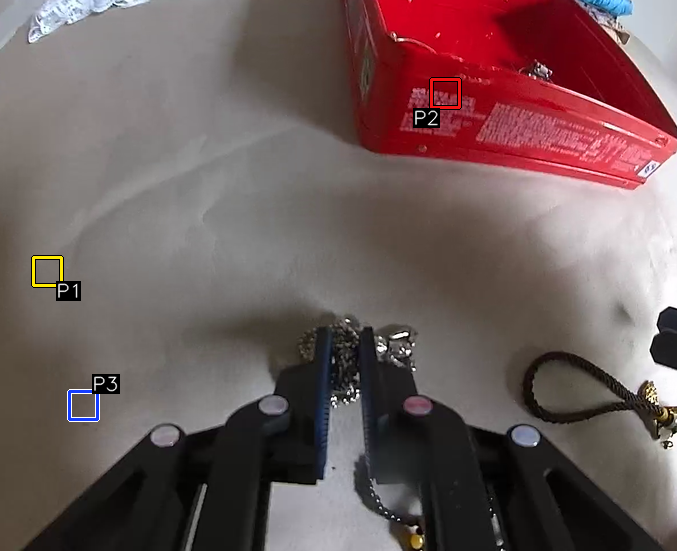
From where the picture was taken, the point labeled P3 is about one hundred fifteen millimetres away.
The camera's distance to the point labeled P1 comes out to one hundred thirty-three millimetres.
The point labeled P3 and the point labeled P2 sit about two hundred sixteen millimetres from each other.
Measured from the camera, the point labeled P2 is one hundred forty-one millimetres away.
